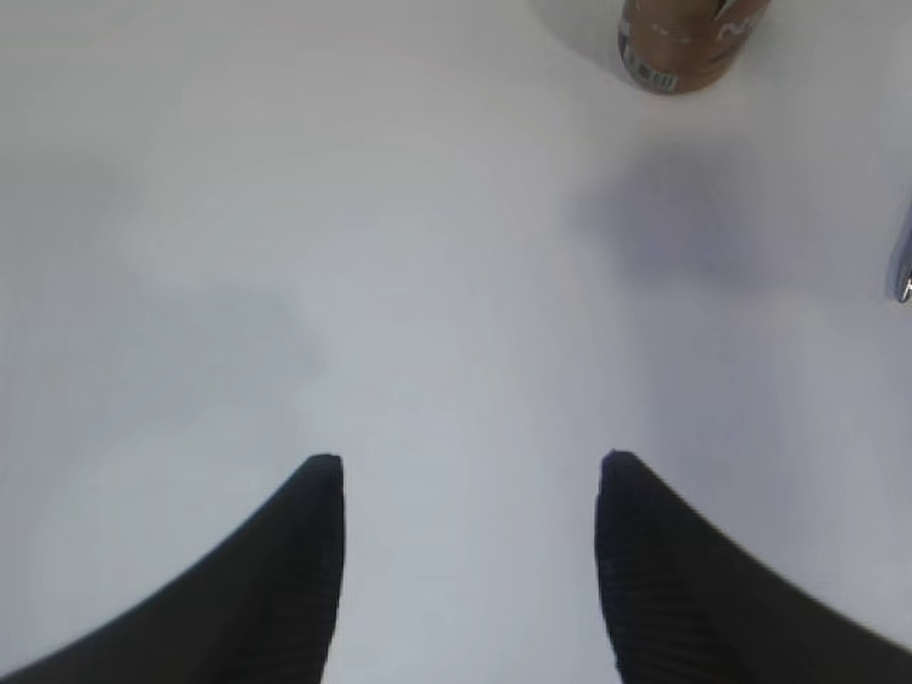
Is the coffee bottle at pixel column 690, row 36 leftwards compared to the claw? no
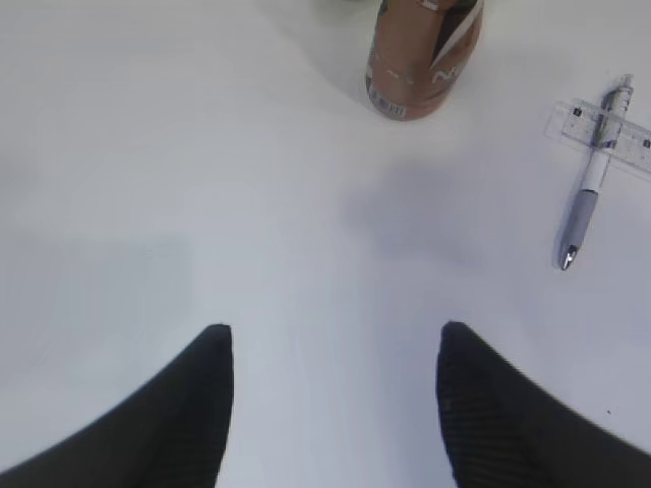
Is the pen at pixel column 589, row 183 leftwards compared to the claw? no
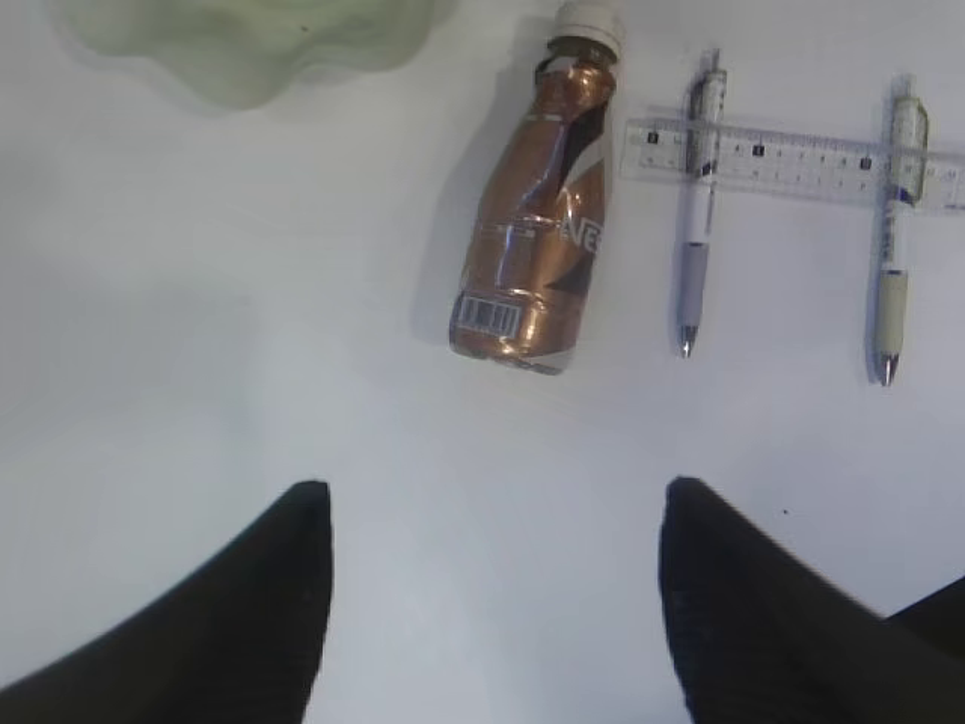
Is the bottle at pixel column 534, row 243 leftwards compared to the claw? no
